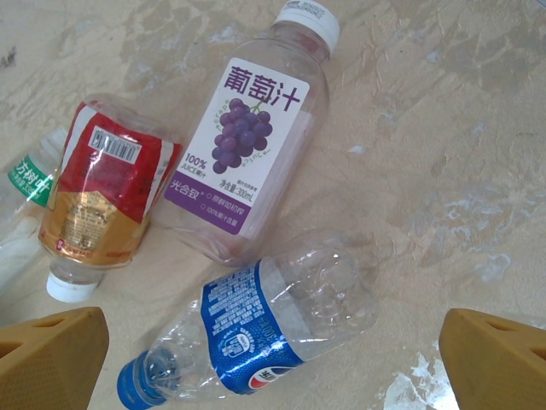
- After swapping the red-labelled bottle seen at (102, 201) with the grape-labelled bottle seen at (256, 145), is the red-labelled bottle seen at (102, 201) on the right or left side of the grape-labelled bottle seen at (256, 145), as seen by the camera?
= right
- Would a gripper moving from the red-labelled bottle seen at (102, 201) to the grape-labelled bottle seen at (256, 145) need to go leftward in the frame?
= no
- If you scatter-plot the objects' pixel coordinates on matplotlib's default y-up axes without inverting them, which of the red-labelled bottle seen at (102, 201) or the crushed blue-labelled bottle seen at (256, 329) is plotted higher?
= the crushed blue-labelled bottle
